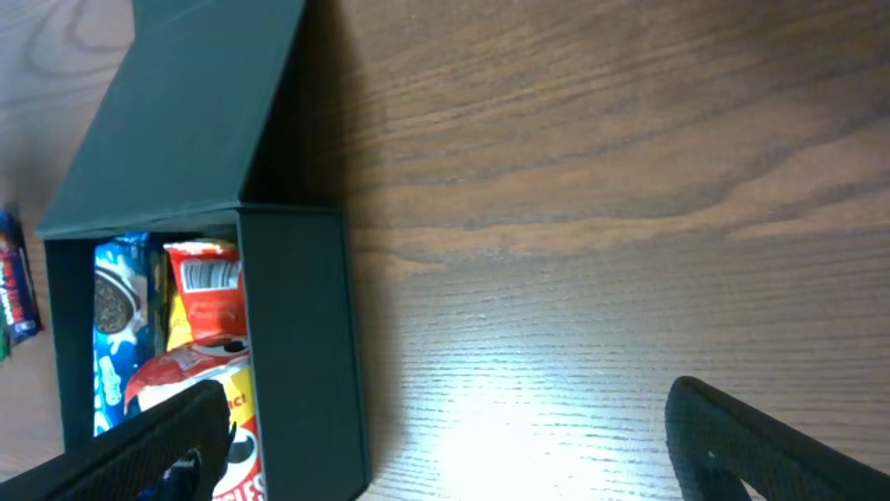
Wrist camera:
Query: Does a leftward nudge carry the red snack packet at <205, 259> away from the centre or toward the centre of the image?
Result: away from the centre
Query: Because of the red snack packet at <205, 259>, which side of the frame is the risky lane, left or right?
Result: left
